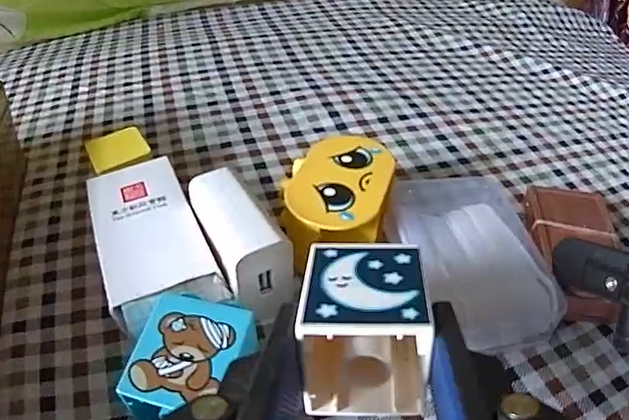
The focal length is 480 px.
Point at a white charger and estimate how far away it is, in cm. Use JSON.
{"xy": [242, 242], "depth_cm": 15.0}
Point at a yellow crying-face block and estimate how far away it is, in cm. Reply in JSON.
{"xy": [339, 199], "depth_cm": 17.9}
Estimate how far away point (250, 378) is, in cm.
8.8
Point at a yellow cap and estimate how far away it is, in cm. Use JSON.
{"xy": [118, 152], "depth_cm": 19.9}
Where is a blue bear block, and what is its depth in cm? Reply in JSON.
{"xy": [184, 358], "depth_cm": 12.1}
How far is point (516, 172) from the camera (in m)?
0.259
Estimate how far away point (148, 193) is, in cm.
17.8
